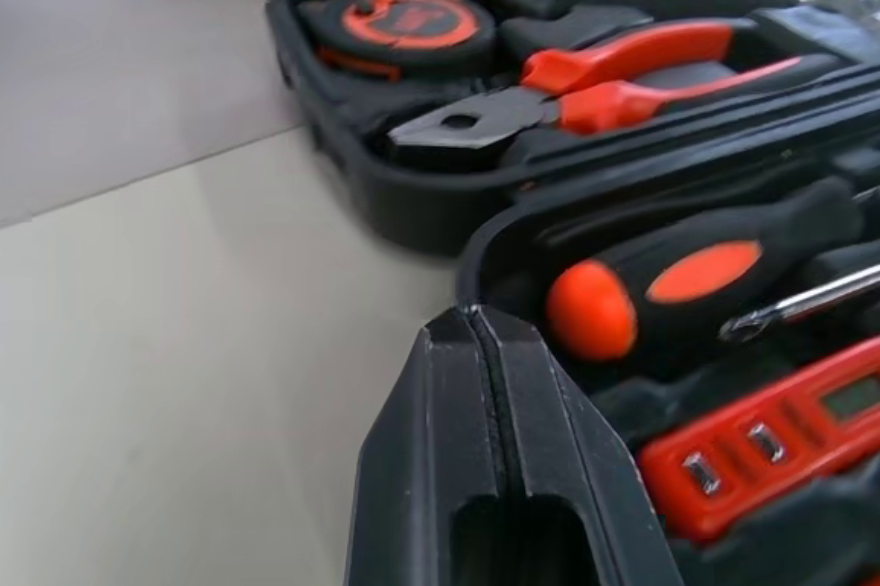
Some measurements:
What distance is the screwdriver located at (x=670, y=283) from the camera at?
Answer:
The depth is 12.8 centimetres.
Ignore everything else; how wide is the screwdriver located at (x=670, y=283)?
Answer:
About 2.4 centimetres, judging by the image.
